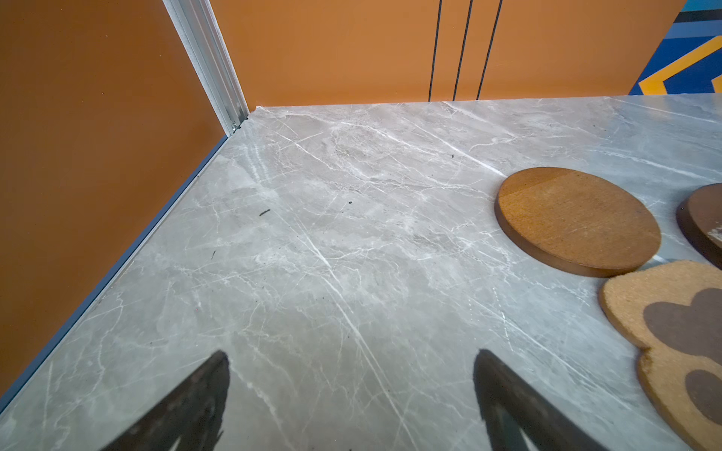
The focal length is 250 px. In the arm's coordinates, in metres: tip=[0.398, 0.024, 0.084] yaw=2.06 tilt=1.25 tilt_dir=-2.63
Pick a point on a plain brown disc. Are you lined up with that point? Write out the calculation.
Plain brown disc: at (572, 220)
Going straight down, the gripper lands at: (359, 410)
Gap right in the picture ≈ 0.176 m
Gap up in the picture ≈ 0.110 m
Picture right, in the arm's axes = (cos(yaw), sin(yaw)) = (cos(2.06), sin(2.06)) = (-0.470, 0.883)
Picture up, in the arm's axes = (-sin(yaw), cos(yaw)) = (-0.883, -0.470)
Move = gap right * picture right + gap up * picture up = 0.176 * (-0.470, 0.883) + 0.110 * (-0.883, -0.470) = (-0.180, 0.104) m
Target = tip + move = (0.398, 0.024) + (-0.180, 0.104) = (0.218, 0.128) m
Length of the move = sqrt((-0.180)^2 + 0.104^2) = 0.208 m
Lined up (within 0.02 m)? 0.208 >= 0.02, so no
